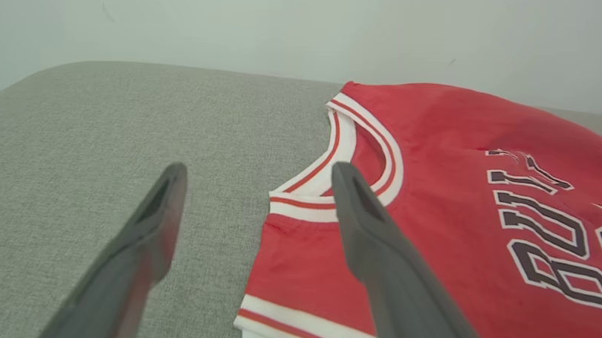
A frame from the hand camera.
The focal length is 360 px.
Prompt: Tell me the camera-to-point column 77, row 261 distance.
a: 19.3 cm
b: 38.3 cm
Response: a

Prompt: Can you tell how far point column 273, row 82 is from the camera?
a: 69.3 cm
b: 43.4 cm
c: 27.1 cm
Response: b

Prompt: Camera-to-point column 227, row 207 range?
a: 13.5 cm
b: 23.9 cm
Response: b

